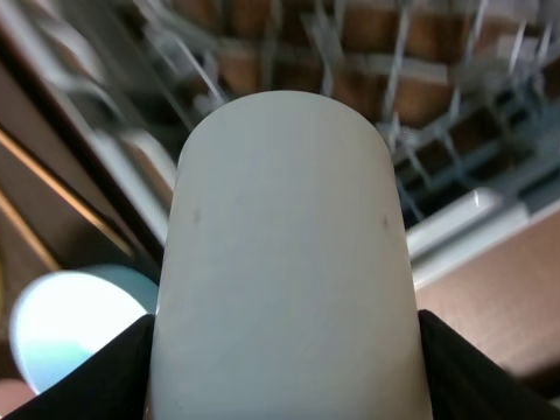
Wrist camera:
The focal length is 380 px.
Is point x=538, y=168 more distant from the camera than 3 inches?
yes
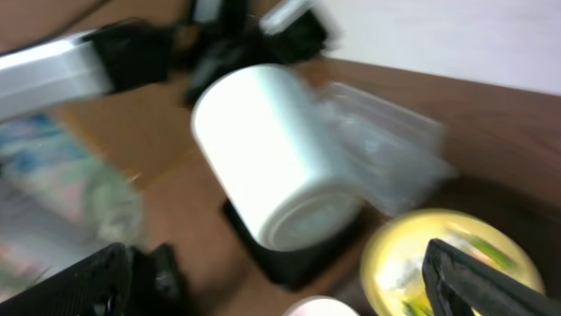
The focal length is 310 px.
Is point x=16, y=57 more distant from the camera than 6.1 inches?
yes
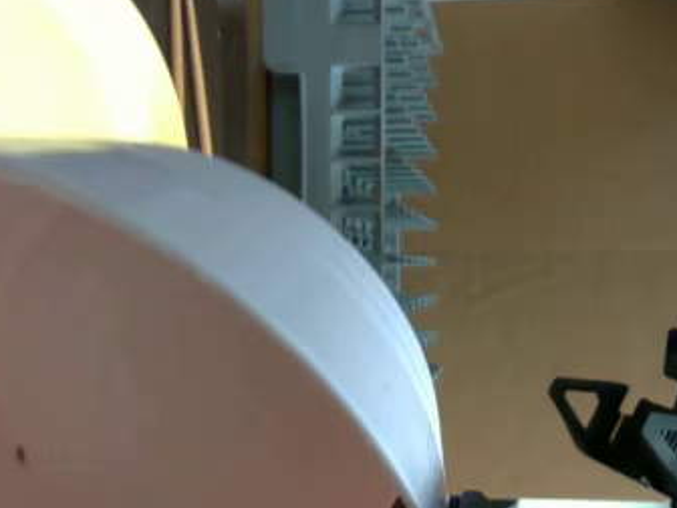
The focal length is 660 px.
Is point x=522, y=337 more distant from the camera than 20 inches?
yes
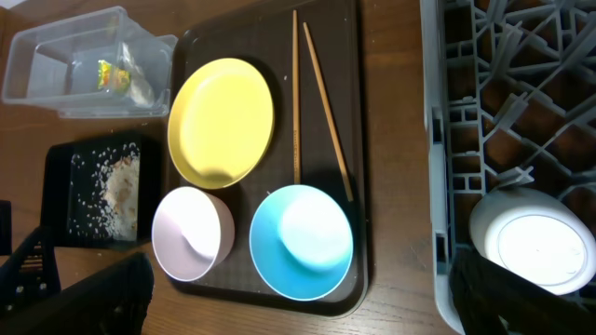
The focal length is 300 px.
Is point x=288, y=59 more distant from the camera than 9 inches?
yes
